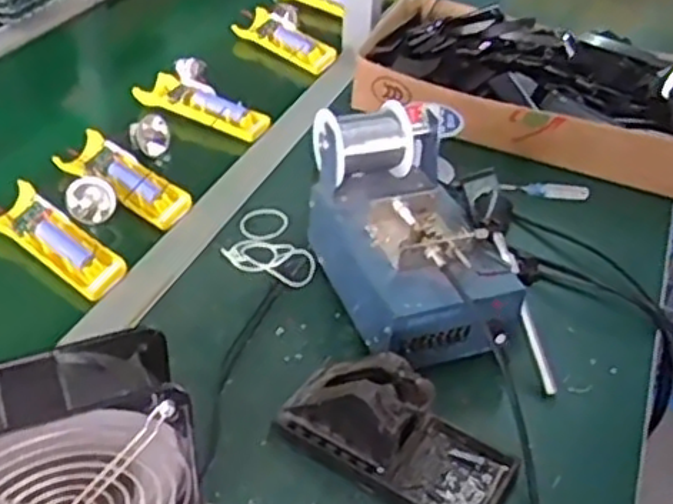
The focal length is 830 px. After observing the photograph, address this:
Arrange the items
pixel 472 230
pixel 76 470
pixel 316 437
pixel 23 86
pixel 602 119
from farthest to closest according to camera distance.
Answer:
pixel 23 86 → pixel 602 119 → pixel 472 230 → pixel 316 437 → pixel 76 470

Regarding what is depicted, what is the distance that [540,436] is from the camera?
60.6 cm

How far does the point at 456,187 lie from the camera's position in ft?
2.263

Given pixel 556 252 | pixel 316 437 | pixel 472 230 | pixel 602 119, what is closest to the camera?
pixel 316 437

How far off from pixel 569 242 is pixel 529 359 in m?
0.180

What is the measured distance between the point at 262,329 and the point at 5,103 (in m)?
0.642

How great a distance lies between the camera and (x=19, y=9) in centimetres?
108.5

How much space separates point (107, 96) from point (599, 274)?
33.94 inches

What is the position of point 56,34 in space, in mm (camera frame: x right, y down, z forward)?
(-404, -313, 1190)

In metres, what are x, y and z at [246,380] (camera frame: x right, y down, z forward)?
(-0.068, 0.098, 0.632)

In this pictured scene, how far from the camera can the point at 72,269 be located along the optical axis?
2.301 ft

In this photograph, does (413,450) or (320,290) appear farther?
(320,290)

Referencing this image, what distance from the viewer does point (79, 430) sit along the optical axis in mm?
418

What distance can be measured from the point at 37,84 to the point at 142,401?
883 mm

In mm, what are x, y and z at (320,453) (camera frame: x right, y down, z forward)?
(-11, 138, 571)

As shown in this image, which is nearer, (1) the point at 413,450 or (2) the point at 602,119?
(1) the point at 413,450

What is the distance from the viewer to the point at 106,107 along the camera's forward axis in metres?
1.309

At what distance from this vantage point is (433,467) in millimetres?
576

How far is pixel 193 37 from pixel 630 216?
91.8 cm

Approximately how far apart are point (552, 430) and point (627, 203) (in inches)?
14.92

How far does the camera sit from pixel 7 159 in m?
1.129

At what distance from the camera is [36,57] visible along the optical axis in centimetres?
117.1
